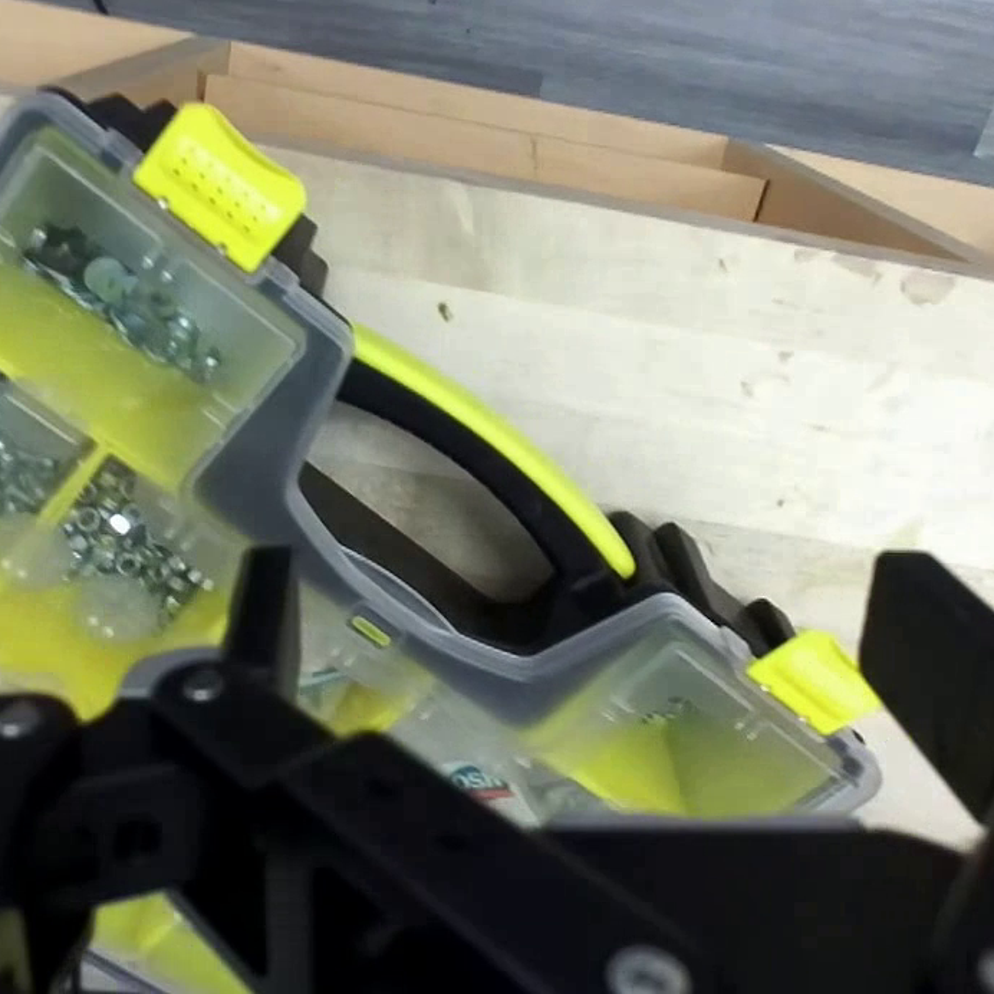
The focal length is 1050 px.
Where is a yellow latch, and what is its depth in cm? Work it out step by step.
Position in the image: (211, 177)
Opposite edges: (161, 135), (284, 233)
Size in pixels = √((284 − 161)² + (233 − 135)²) = 157 px
Real size ≈ 4.8 cm
Distance from the camera = focal length × real size / size in pixels = 1050 × 4.8 / 157 = 32.1 cm
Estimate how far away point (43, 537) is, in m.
0.406
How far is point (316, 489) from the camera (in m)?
0.469
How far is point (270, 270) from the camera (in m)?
0.350
